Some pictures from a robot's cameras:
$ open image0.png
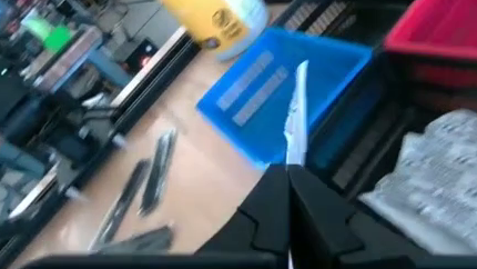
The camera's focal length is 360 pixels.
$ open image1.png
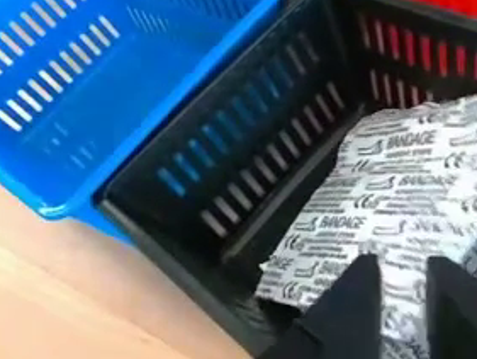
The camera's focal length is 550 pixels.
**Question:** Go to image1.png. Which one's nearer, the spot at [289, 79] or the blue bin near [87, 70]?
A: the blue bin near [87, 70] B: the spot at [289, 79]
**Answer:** B

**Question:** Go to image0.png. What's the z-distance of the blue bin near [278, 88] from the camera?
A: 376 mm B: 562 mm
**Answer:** A

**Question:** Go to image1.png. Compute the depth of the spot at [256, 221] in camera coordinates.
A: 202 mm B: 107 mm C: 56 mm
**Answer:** A

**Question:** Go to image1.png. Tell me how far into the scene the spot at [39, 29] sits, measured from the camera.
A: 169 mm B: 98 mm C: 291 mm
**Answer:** C

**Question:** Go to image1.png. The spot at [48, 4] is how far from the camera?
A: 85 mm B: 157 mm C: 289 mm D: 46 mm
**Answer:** C

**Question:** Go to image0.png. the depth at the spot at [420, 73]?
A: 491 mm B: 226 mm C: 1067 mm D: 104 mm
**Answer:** B

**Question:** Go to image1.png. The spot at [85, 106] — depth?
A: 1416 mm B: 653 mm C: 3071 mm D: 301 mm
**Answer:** D

